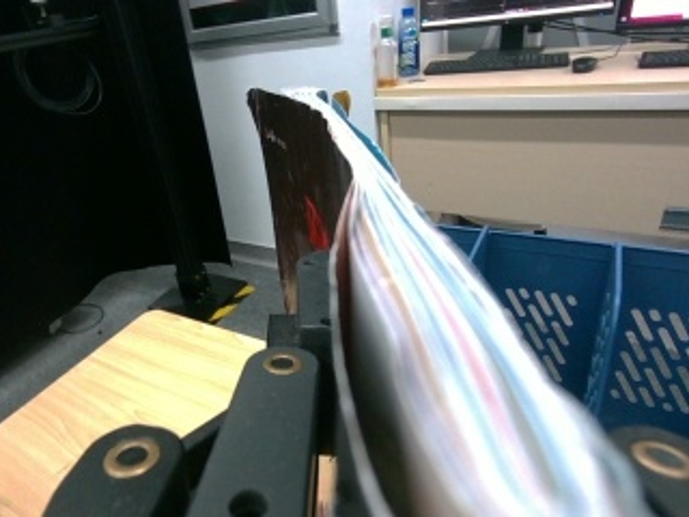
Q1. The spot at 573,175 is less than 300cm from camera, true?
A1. yes

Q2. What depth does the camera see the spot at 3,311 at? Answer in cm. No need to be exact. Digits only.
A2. 144

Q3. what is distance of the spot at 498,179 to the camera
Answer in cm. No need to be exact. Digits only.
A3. 145

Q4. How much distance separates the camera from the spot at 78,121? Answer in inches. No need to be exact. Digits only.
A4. 59

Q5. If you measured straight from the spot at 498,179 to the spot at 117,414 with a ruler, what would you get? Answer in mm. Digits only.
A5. 1234

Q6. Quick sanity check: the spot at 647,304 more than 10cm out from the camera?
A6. yes

